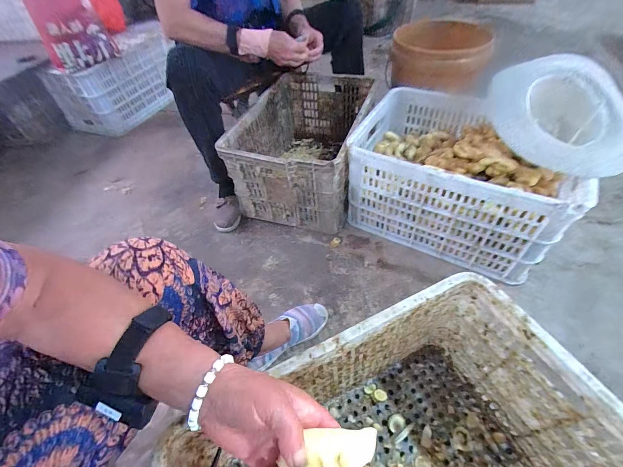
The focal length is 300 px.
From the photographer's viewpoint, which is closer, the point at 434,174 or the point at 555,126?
the point at 434,174

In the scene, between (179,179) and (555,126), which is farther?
(179,179)

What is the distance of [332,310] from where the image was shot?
77.3 cm

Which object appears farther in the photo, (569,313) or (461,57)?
(461,57)

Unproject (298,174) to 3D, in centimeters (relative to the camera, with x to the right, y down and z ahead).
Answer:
(-3.2, -14.9, 77.2)

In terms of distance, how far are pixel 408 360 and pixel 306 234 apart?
454mm

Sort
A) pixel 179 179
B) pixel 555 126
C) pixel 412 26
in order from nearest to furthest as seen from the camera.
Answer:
pixel 555 126, pixel 412 26, pixel 179 179

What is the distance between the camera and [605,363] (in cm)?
64.6

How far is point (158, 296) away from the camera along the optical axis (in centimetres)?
34.6

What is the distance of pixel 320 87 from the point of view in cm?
113.9

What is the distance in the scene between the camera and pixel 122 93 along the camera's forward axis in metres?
1.347

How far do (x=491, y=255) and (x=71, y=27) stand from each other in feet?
5.129

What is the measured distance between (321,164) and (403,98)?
0.406m

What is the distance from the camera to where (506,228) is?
689mm

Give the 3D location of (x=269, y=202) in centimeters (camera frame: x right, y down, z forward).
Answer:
(-12.8, -9.5, 92.8)

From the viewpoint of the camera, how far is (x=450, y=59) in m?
0.923

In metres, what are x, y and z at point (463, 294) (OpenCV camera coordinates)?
(0.258, 0.104, 0.518)

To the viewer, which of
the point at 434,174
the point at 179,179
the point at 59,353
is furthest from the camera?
the point at 179,179

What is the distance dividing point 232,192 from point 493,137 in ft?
2.486

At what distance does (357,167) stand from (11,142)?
1.506 meters

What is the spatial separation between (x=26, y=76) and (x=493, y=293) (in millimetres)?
1800

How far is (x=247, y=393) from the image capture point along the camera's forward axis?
25.2cm

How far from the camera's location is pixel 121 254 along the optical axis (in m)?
0.342
